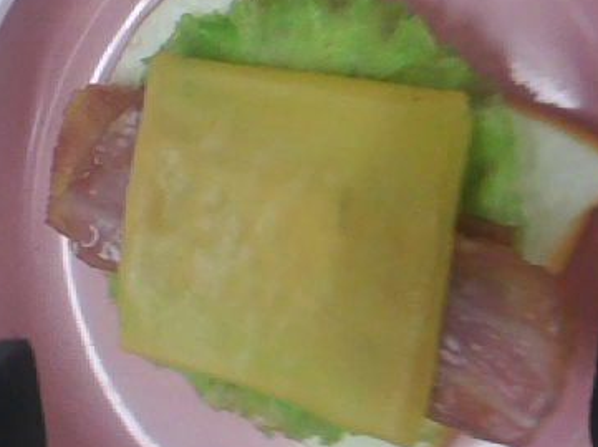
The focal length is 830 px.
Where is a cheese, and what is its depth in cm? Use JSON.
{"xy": [292, 204], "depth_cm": 20.0}
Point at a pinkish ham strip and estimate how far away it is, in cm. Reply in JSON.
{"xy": [506, 341], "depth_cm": 17.7}
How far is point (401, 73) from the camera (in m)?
0.191
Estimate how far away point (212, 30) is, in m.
0.210
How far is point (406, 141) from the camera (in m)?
0.188
